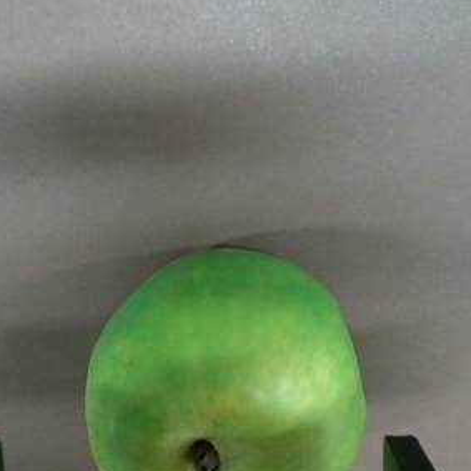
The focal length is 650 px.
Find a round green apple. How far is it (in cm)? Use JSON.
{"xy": [227, 403], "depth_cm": 15.6}
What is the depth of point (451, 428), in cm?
23.1
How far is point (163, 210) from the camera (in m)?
0.211
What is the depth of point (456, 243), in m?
0.214
